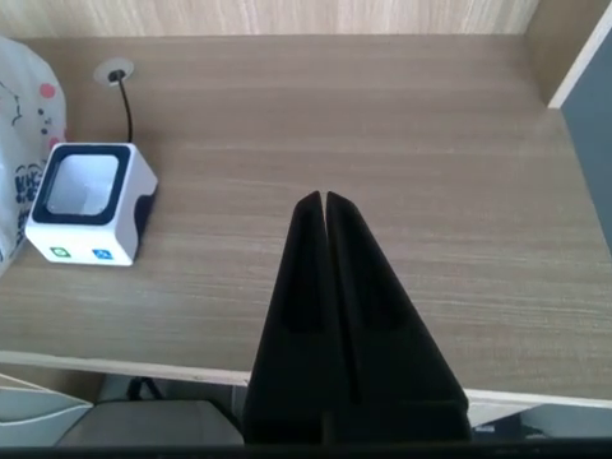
the spot at 462,35 vs the spot at 3,439 farther	The spot at 3,439.
nearer of the spot at 97,35 and the spot at 569,211	The spot at 569,211.
the spot at 524,177 behind the spot at 120,180 (depth)	2.7 inches.
range to the spot at 491,50	22.5 inches.
